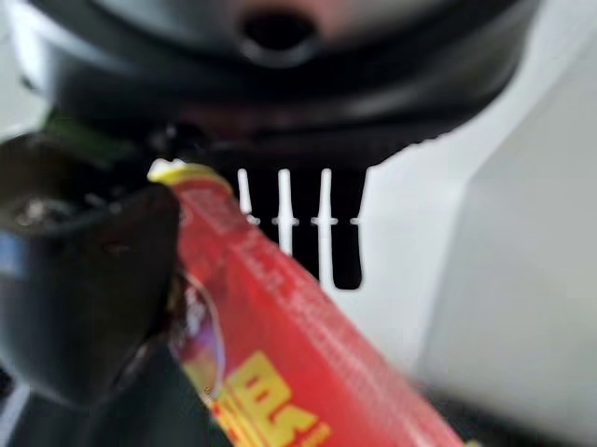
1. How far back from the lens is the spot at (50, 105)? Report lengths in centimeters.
6.5 centimeters
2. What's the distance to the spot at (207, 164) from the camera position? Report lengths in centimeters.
8.6 centimeters
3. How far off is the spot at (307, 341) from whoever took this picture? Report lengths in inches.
3.2 inches
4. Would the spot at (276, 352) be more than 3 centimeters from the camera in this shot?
yes
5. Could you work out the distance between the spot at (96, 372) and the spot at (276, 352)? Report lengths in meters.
0.046 meters
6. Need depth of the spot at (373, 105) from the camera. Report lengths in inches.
2.5 inches
